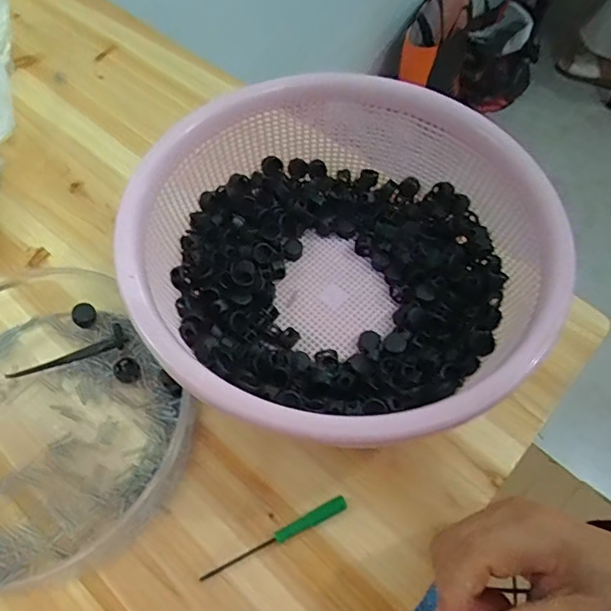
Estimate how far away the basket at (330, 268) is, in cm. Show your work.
Edges: (114, 260), (577, 260)
Real span across the view ≈ 32.4 cm
Span in pixels = 577 - 114 = 463 px
Focal length ≈ 520 px
Depth = focal length × real span / span in pixels = 520 × 32.4 / 463 = 36.4 cm
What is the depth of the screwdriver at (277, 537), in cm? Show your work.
Edges: (199, 581), (345, 501)
Real span across the view ≈ 10.4 cm
Span in pixels = √((345 - 199)² + (581 - 501)²) = 166 px
Depth = focal length × real span / span in pixels = 520 × 10.4 / 166 = 32.6 cm
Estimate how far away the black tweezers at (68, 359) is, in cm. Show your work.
Edges: (7, 378), (120, 324)
Real span across the view ≈ 9.3 cm
Span in pixels = √((120 - 7)² + (378 - 324)²) = 125 px
Depth = focal length × real span / span in pixels = 520 × 9.3 / 125 = 38.7 cm
